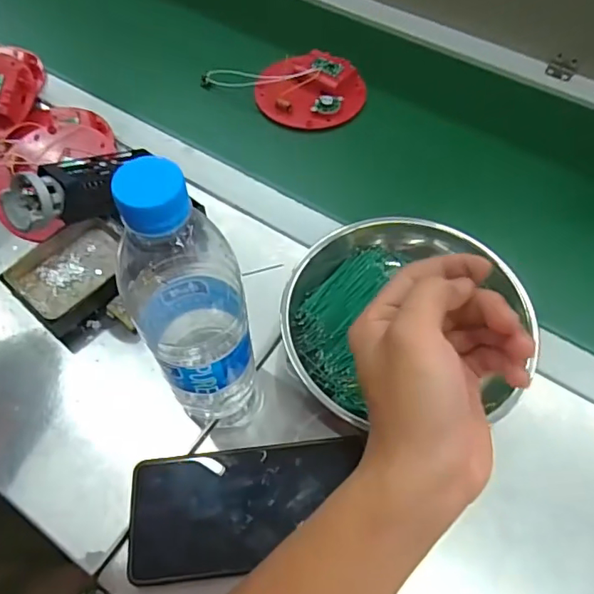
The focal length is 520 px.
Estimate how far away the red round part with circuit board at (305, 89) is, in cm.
57.8
